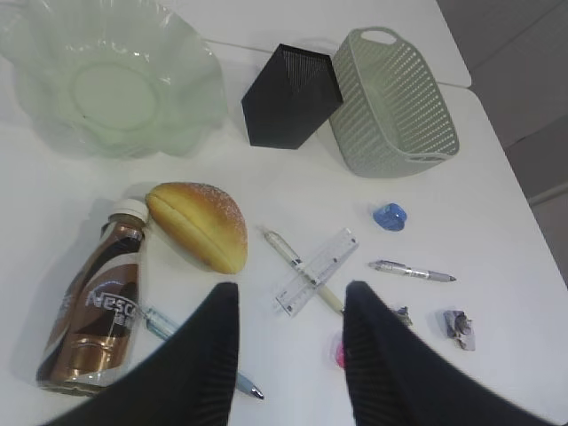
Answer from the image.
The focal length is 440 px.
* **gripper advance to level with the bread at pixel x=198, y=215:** 27.3 cm
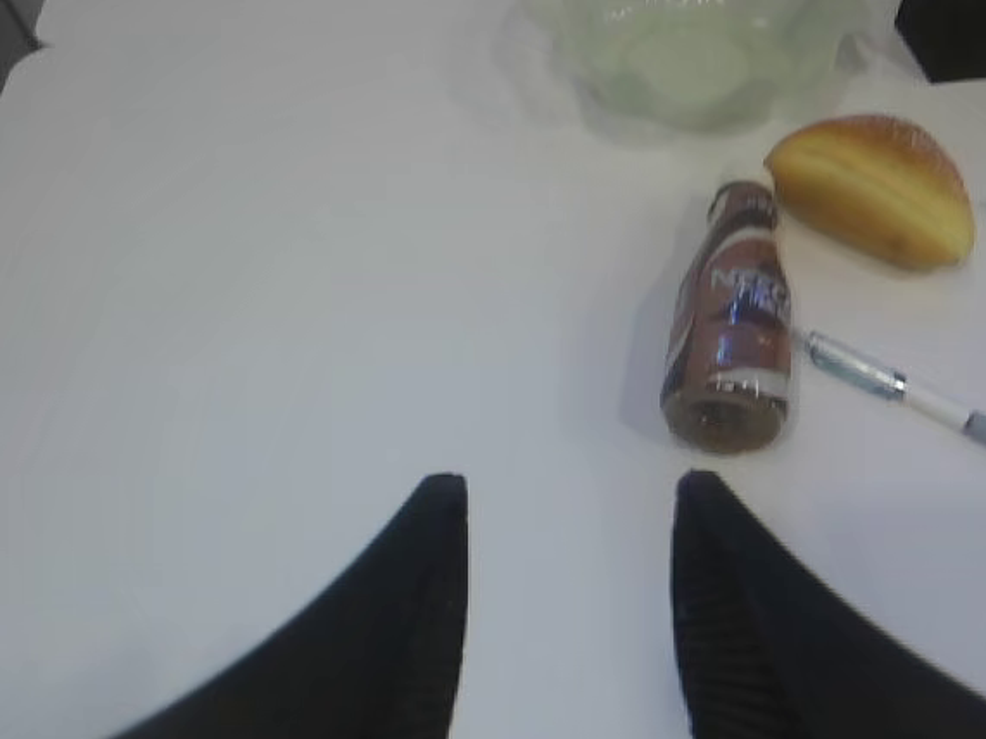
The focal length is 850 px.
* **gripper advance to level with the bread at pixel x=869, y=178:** 34.5 cm
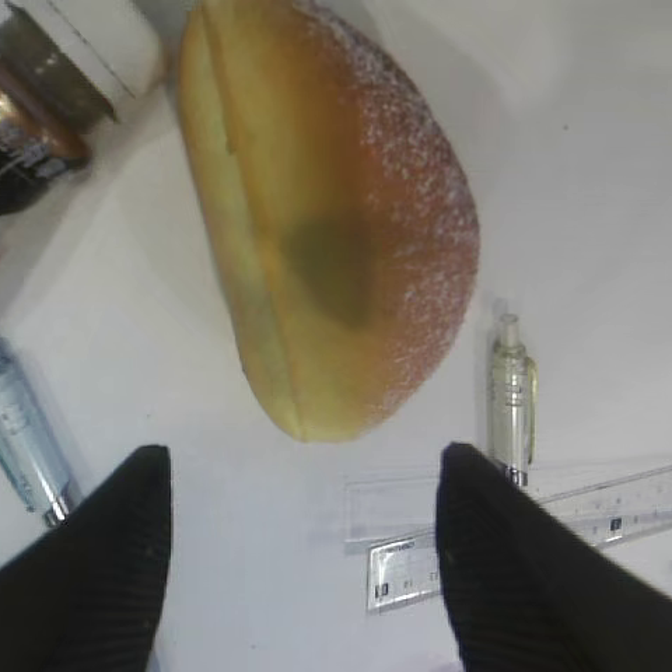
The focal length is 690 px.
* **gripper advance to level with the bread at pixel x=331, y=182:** 3.7 cm
